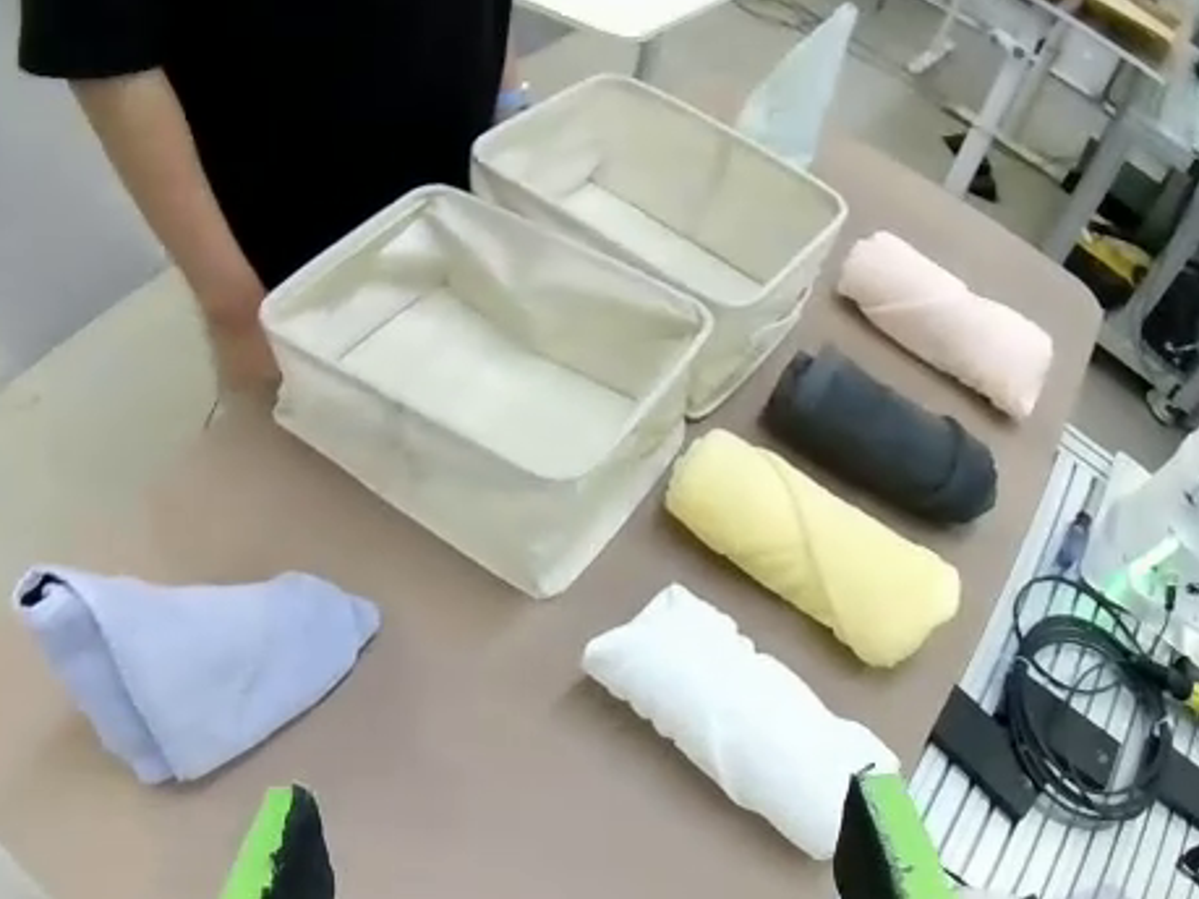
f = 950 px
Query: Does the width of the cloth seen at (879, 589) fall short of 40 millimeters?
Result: no
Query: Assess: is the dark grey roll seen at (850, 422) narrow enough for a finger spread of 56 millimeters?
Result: no
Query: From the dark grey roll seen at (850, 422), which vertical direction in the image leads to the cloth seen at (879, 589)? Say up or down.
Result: down
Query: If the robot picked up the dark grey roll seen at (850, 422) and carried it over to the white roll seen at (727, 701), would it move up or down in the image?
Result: down
